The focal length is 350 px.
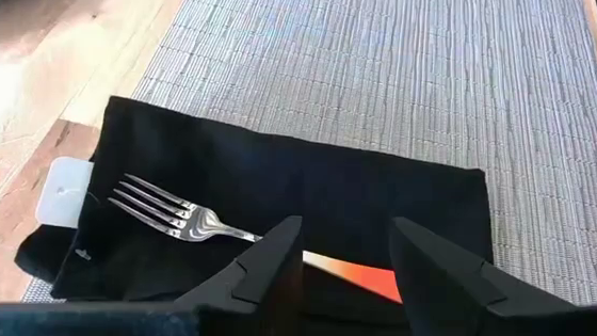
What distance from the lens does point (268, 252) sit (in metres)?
0.08

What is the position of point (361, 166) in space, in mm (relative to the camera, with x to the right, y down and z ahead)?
(40, -1, 213)

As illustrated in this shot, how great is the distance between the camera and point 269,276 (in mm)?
67

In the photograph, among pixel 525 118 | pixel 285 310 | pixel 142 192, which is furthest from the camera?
pixel 525 118

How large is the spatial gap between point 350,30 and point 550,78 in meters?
0.17

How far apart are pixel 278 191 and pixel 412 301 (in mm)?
129

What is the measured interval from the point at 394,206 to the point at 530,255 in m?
0.09

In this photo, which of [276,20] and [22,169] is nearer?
[22,169]

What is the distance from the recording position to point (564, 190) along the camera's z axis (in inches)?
8.98

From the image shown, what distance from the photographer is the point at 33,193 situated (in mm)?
203

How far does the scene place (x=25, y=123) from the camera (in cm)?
22.4

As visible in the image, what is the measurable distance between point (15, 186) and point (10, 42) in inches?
4.65

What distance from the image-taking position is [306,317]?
176 mm

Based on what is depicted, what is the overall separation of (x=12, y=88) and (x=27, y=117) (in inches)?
1.13

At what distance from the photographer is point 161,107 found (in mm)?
235

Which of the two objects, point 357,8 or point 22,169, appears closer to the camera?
point 22,169

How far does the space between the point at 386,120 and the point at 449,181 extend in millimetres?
61

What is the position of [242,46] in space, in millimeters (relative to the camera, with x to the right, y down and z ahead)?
(-42, -92, 266)

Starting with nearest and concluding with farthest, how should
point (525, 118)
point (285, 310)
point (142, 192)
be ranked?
point (285, 310)
point (142, 192)
point (525, 118)

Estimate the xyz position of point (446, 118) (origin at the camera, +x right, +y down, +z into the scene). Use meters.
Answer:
(0.108, -0.036, 0.248)

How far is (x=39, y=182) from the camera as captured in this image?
0.21 metres

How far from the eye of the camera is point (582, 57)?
29.2 centimetres

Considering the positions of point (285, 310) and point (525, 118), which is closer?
point (285, 310)
